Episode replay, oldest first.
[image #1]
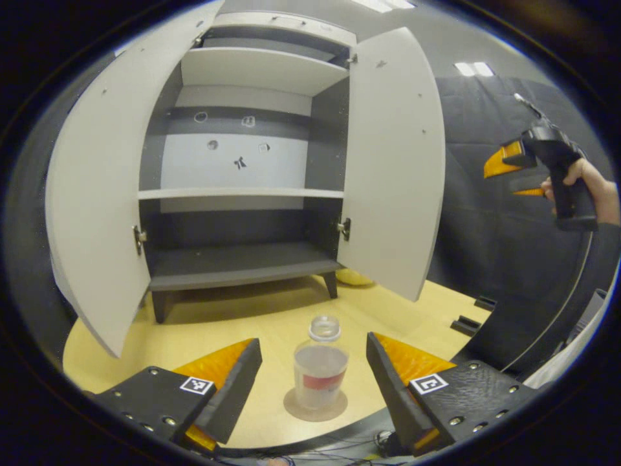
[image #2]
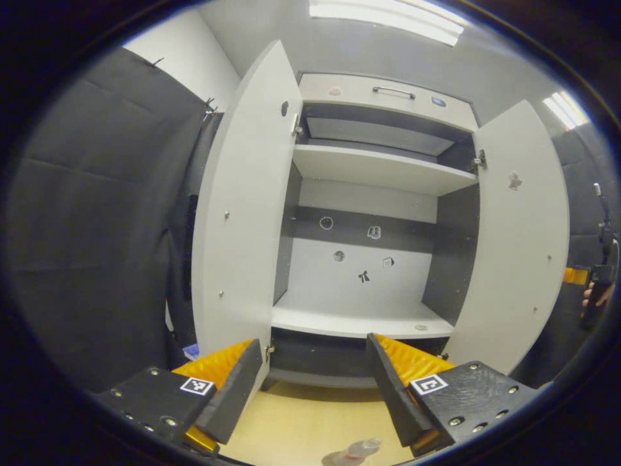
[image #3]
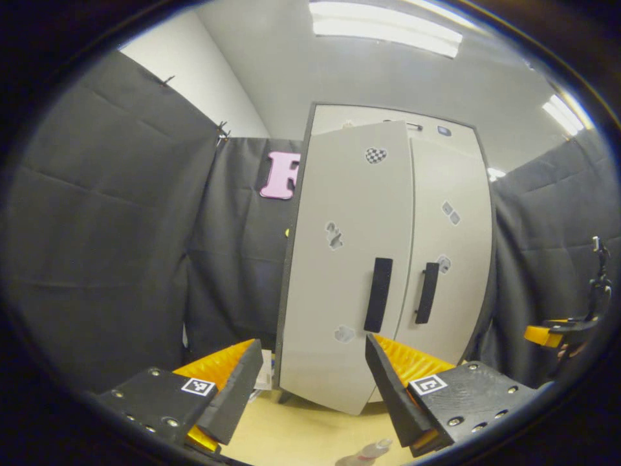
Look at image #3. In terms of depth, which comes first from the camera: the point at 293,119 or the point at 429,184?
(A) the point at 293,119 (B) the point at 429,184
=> (B)
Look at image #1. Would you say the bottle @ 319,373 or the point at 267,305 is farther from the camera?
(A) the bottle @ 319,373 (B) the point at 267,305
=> (B)
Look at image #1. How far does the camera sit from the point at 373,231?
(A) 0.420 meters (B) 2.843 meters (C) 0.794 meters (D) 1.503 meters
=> (A)
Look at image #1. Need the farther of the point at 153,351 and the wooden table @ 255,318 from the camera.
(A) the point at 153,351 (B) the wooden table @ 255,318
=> (B)
